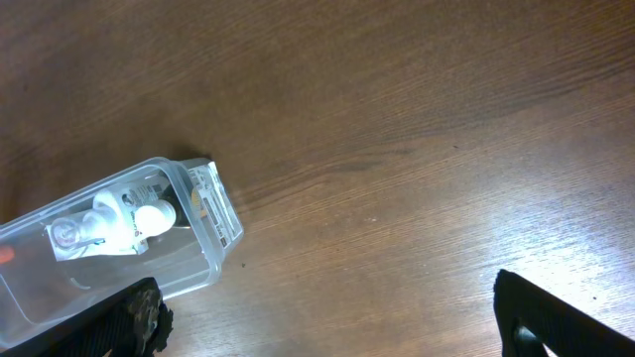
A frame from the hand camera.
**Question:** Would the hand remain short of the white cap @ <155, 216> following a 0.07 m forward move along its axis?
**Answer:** Yes

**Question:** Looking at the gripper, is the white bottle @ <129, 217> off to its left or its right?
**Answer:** Left, I think.

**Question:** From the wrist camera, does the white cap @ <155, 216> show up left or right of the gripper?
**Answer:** Hmm, left.

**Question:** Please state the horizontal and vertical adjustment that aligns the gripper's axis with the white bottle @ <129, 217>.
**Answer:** It's 183 mm to the left and 95 mm down.

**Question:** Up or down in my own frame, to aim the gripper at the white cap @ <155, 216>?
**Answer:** In the end effector's frame, pointing straight at the white cap @ <155, 216> requires the gripper to move down.

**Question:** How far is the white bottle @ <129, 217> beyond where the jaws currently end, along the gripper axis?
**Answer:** 196 mm.

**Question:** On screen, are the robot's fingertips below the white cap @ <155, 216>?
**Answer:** Yes.

